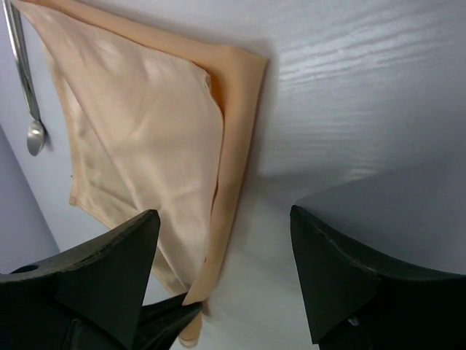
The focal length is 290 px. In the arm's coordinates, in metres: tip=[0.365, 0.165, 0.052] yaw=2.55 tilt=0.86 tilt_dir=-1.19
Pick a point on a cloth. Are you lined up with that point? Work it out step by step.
Cloth: pixel (235, 69)
Spot straight below the gripper: (252, 198)
Error right in the picture ~ -0.004 m
Error up in the picture ~ 0.070 m
Picture right, in the arm's axes = (cos(yaw), sin(yaw)) = (cos(2.55), sin(2.55)) = (-0.830, 0.558)
Picture up, in the arm's axes = (-sin(yaw), cos(yaw)) = (-0.558, -0.830)
Move = error right * picture right + error up * picture up = -0.004 * (-0.830, 0.558) + 0.070 * (-0.558, -0.830) = (-0.036, -0.060) m
Goal = tip + move = (0.365, 0.165) + (-0.036, -0.060) = (0.329, 0.105) m
Length of the move = sqrt((-0.036)**2 + (-0.060)**2) = 0.070 m
Lined up (within 0.02 m)? 0.070 >= 0.02, so no
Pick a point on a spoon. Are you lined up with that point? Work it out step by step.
Spoon: pixel (36, 133)
Spot straight below the gripper: (252, 198)
Error right in the picture ~ -0.378 m
Error up in the picture ~ -0.029 m (measured in the arm's xy plane; from this camera angle, the point appears above the landing spot)
Picture right, in the arm's axes = (cos(yaw), sin(yaw)) = (cos(2.55), sin(2.55)) = (-0.830, 0.558)
Picture up, in the arm's axes = (-sin(yaw), cos(yaw)) = (-0.558, -0.830)
Move = error right * picture right + error up * picture up = -0.378 * (-0.830, 0.558) + (-0.029) * (-0.558, -0.830) = (0.330, -0.187) m
Goal = tip + move = (0.365, 0.165) + (0.330, -0.187) = (0.695, -0.022) m
Length of the move = sqrt(0.330**2 + (-0.187)**2) = 0.379 m
Lined up (within 0.02 m)? 0.379 >= 0.02, so no
